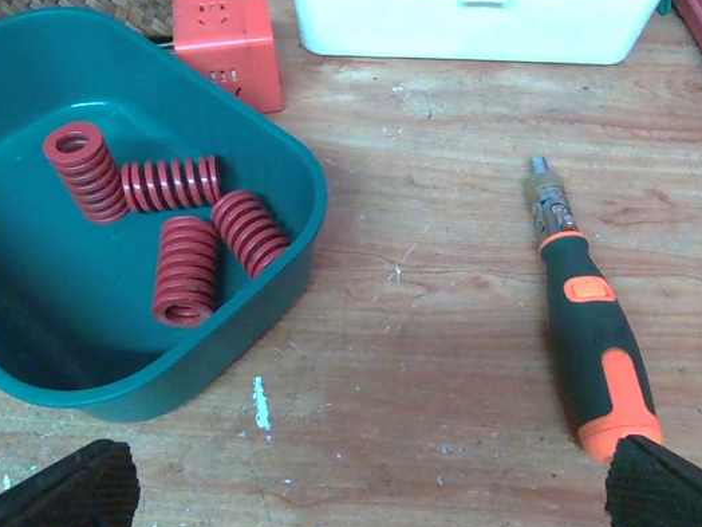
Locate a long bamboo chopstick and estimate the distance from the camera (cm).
This image doesn't seem to have a long bamboo chopstick in it.
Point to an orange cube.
(227, 42)
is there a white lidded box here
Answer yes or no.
Yes
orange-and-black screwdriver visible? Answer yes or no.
Yes
